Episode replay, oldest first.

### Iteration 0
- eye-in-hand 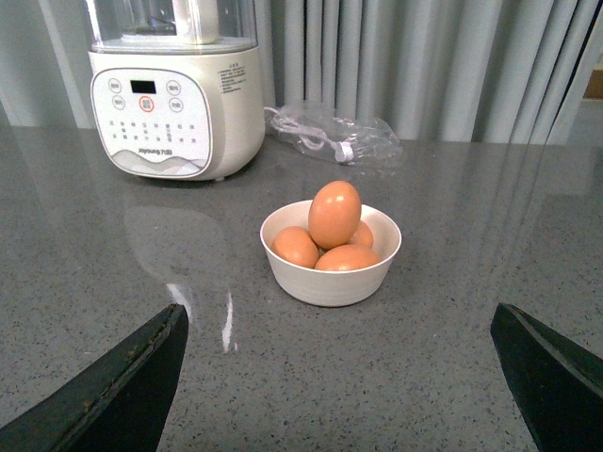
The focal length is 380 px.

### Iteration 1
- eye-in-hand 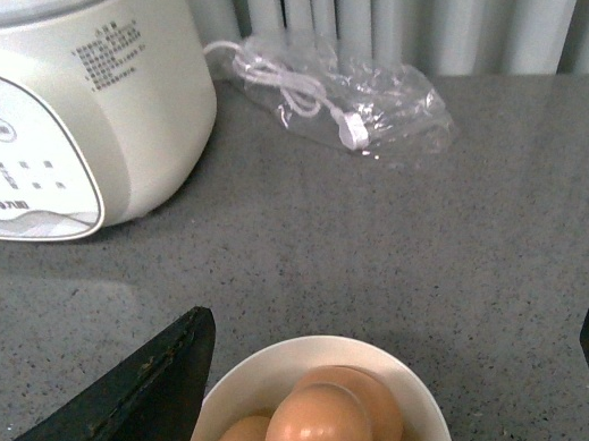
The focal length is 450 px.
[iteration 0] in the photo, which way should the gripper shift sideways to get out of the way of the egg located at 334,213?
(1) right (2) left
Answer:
(2)
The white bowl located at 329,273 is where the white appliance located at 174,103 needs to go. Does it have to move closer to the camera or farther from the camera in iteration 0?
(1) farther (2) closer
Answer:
(2)
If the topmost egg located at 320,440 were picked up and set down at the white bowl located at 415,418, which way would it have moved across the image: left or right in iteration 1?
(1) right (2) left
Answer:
(1)
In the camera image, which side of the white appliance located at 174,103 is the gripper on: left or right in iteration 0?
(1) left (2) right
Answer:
(2)
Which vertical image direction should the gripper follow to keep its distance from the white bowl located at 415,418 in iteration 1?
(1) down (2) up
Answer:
(2)
